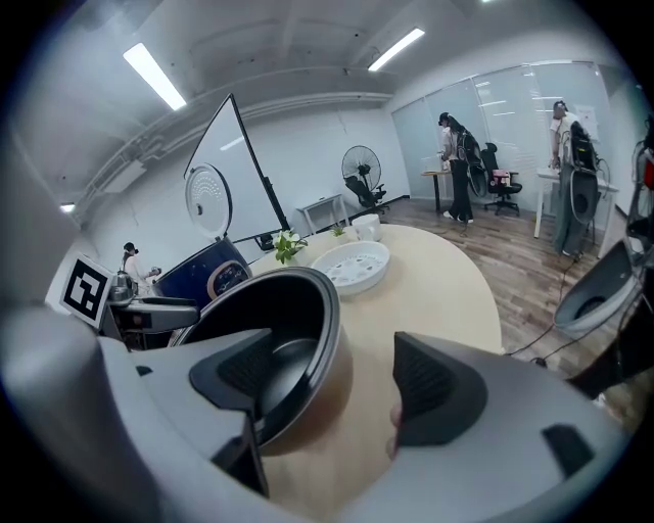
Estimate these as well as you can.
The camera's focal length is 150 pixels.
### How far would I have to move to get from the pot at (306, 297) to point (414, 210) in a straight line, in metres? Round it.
3.4 m

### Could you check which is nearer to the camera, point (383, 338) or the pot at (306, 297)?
The pot at (306, 297)

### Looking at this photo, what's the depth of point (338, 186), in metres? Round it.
3.3 m

